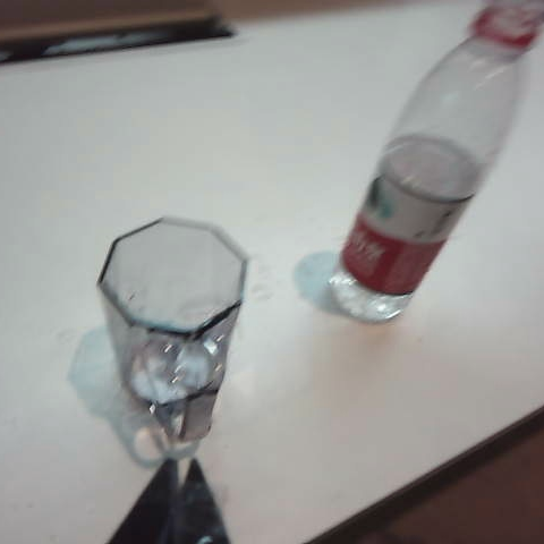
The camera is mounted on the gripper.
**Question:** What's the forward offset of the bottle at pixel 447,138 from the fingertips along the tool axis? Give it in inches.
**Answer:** ~8.9 in

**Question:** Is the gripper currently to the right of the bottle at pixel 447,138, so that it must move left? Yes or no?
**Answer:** No

